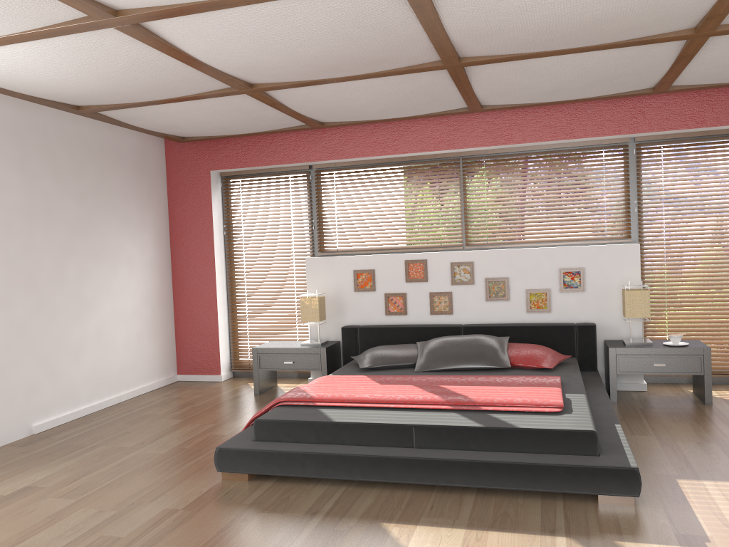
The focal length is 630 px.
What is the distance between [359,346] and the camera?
5.61m

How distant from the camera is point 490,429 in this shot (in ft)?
10.6

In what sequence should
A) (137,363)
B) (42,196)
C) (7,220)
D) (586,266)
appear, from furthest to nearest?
(137,363) → (586,266) → (42,196) → (7,220)

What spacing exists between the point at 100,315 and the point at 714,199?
522cm

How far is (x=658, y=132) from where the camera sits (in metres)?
5.15

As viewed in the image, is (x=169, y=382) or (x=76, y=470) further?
(x=169, y=382)

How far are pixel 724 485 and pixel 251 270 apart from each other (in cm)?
451

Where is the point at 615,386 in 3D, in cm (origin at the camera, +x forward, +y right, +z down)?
(479, 191, 86)

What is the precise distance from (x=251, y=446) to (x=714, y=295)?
4019 millimetres

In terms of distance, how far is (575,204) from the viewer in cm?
556

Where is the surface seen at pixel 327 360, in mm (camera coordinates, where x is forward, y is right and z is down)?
(5463, -317, 748)

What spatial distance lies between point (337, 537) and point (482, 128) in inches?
152

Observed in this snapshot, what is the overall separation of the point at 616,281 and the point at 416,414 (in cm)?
251

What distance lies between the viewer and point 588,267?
17.2 ft

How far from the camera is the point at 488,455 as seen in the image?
3.16 metres

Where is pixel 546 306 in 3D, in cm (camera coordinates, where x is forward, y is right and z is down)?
(533, 154, 28)

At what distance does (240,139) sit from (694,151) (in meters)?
4.07

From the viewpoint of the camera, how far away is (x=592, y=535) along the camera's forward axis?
2650mm

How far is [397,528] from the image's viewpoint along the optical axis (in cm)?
281

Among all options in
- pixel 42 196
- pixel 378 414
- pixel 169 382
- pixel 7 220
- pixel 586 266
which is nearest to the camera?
pixel 378 414

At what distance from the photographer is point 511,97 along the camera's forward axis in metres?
4.75

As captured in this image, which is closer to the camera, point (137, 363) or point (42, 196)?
point (42, 196)

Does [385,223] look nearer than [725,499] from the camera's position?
No
